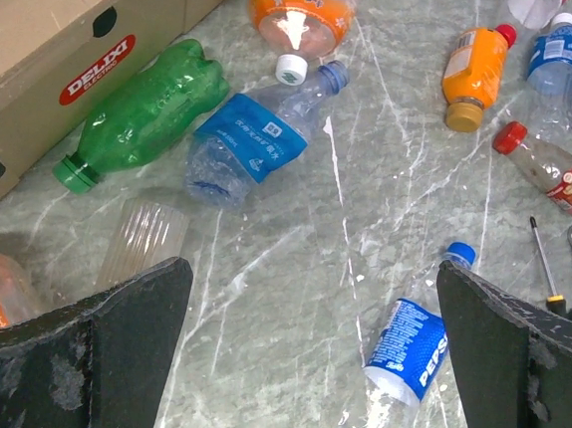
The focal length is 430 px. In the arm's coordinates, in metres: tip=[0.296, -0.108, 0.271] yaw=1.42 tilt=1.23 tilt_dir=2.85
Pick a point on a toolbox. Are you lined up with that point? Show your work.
Toolbox: at (30, 44)
Going straight down, the gripper lands at: (215, 319)
Error right in the picture: about -0.121 m
Error up in the picture: about 0.113 m
Picture right, in the arm's axes = (cos(yaw), sin(yaw)) = (cos(1.42), sin(1.42)) = (0.150, 0.989)
Picture up, in the arm's axes = (-sin(yaw), cos(yaw)) = (-0.989, 0.150)
Move = error right * picture right + error up * picture up = -0.121 * (0.150, 0.989) + 0.113 * (-0.989, 0.150) = (-0.130, -0.103) m
Goal = tip + move = (0.296, -0.108) + (-0.130, -0.103) = (0.166, -0.211) m
Distance to move = sqrt((-0.130)^2 + (-0.103)^2) = 0.166 m
Lined up (within 0.02 m)? 0.166 >= 0.02, so no
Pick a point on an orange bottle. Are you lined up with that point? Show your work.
Orange bottle: at (475, 62)
Going straight down, the gripper lands at: (215, 319)
Error right in the picture: about 0.258 m
Error up in the picture: about 0.293 m
Picture right, in the arm's axes = (cos(yaw), sin(yaw)) = (cos(1.42), sin(1.42)) = (0.150, 0.989)
Picture up, in the arm's axes = (-sin(yaw), cos(yaw)) = (-0.989, 0.150)
Move = error right * picture right + error up * picture up = 0.258 * (0.150, 0.989) + 0.293 * (-0.989, 0.150) = (-0.251, 0.299) m
Goal = tip + move = (0.296, -0.108) + (-0.251, 0.299) = (0.045, 0.191) m
Distance to move = sqrt((-0.251)^2 + 0.299^2) = 0.390 m
Lined up (within 0.02 m)? 0.390 >= 0.02, so no
